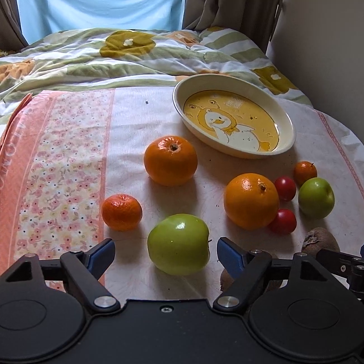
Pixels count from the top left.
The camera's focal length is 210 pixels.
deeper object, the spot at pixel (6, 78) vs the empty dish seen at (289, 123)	spot at pixel (6, 78)
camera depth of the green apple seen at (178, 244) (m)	0.16
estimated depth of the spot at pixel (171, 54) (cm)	74
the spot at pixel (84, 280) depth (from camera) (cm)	7
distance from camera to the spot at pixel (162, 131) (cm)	29
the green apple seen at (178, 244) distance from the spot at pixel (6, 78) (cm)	103
